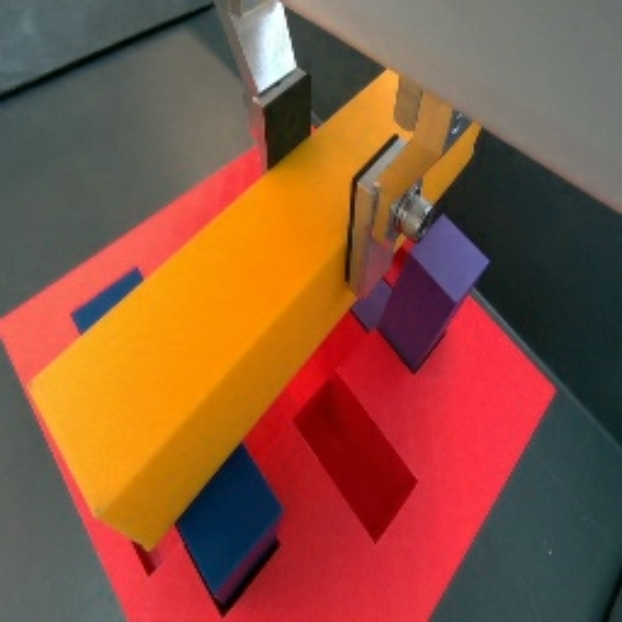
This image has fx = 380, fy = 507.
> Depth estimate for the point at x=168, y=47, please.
40.2 centimetres
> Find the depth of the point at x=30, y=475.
22.5 centimetres
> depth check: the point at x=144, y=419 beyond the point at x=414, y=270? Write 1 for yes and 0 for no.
0
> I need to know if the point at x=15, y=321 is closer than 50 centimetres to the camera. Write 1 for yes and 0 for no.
1
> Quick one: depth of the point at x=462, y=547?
18.4 centimetres
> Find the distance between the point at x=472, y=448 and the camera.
20.6 centimetres
